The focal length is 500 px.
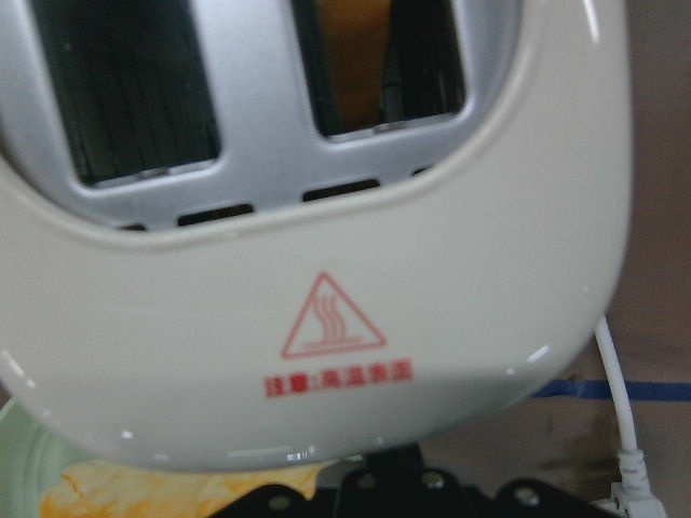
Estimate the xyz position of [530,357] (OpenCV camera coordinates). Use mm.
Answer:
(32, 18, 89)

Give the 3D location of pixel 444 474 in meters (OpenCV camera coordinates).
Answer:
(0.022, 0.050, 0.116)

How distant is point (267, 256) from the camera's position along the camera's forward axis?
3.28 inches

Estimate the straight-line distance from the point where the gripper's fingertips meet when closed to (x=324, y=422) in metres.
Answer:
0.079

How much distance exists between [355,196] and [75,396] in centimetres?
6.0

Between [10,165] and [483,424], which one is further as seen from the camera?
[483,424]

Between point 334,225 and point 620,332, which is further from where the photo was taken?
point 620,332

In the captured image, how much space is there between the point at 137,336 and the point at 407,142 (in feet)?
0.185

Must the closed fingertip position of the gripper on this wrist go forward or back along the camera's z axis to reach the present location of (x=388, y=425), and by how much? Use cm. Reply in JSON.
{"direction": "back", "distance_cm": 7.1}

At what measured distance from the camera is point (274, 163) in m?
0.085

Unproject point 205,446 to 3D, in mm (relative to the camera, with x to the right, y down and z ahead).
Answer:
(-25, 33, 90)

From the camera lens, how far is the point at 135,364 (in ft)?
0.284

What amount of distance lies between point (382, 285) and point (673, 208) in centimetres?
22.0

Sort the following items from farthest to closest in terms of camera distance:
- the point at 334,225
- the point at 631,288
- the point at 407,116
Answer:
the point at 631,288 > the point at 407,116 > the point at 334,225

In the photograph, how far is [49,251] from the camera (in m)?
0.084

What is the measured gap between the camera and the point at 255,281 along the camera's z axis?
84 mm

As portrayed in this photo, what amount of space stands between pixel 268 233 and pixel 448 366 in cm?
3.8

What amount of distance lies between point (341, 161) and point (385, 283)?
0.022m

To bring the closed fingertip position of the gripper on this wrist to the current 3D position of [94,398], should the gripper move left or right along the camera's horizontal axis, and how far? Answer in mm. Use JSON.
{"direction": "left", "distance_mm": 56}

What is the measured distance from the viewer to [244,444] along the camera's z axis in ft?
0.293

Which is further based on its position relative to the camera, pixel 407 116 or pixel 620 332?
pixel 620 332

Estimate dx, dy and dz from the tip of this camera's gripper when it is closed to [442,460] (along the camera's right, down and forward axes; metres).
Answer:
(0.038, 0.047, 0.102)

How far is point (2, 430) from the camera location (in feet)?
0.781

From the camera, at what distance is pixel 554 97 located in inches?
3.17

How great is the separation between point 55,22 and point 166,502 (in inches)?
7.84

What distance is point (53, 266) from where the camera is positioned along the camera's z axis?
8.4 cm

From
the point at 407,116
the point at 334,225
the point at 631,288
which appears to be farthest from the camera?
the point at 631,288
